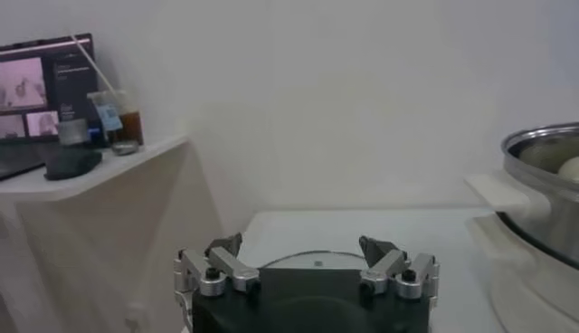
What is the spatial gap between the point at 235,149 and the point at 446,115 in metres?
0.470

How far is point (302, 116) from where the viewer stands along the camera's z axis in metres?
0.662

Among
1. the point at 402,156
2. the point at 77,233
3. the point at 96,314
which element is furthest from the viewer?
the point at 96,314

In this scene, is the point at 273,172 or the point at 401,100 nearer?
the point at 401,100

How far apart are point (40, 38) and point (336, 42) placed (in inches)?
29.95

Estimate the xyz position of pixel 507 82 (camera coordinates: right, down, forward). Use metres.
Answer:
(0.412, -0.161, 0.559)

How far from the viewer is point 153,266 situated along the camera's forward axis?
0.913m

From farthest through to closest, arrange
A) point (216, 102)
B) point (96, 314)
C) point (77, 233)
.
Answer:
point (96, 314) → point (77, 233) → point (216, 102)

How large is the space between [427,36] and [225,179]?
21.46 inches

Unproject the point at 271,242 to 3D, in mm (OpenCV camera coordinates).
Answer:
(-39, 148, 594)

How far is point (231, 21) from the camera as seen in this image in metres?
0.634

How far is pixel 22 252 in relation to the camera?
1.016 metres

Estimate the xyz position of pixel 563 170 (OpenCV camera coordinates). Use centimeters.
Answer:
(34.1, 0.3, 36.9)

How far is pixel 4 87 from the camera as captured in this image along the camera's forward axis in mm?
793

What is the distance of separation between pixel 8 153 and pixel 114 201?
0.860 feet

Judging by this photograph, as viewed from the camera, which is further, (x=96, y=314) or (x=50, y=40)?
(x=96, y=314)

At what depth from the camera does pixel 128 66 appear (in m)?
0.725

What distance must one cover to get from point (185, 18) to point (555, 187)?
704mm

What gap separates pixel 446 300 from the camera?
409 millimetres

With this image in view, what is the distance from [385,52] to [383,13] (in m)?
0.073

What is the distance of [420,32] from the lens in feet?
1.849

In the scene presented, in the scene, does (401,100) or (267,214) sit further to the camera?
(267,214)

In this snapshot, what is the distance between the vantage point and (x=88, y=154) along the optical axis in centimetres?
52.9
